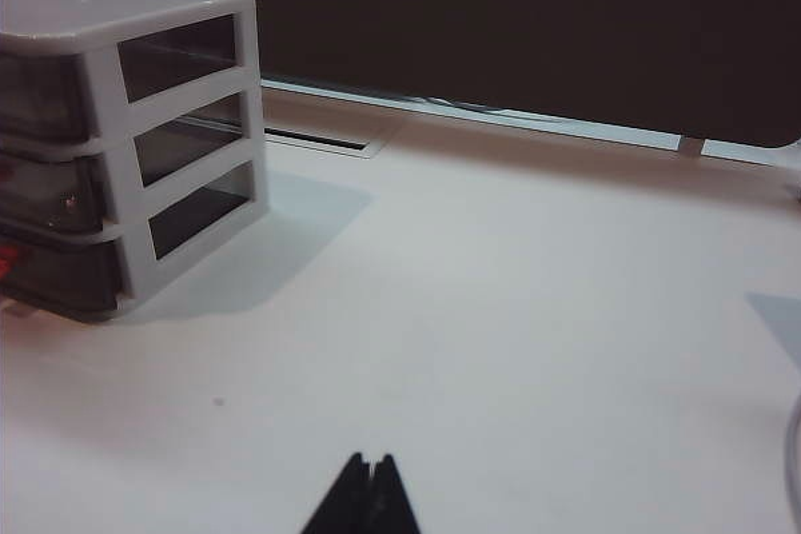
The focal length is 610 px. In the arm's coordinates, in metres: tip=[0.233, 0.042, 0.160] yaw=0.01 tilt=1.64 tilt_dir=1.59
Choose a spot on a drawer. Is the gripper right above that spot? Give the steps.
Drawer: pixel (123, 139)
Spot straight below the gripper: below the picture
Gap right in the picture ≈ -0.152 m
Gap up in the picture ≈ 0.235 m
Picture right, in the arm's axes = (cos(yaw), sin(yaw)) = (cos(0.01), sin(0.01)) = (1.000, 0.010)
Picture up, in the arm's axes = (-sin(yaw), cos(yaw)) = (-0.010, 1.000)
Move = gap right · picture right + gap up · picture up = -0.152 · (1.000, 0.010) + 0.235 · (-0.010, 1.000) = (-0.154, 0.233) m
Goal = tip + move = (0.233, 0.042) + (-0.154, 0.233) = (0.079, 0.275) m
Distance to move = √((-0.154)² + 0.233²) = 0.279 m
Lined up (within 0.02 m)? 0.279 ≥ 0.02, so no
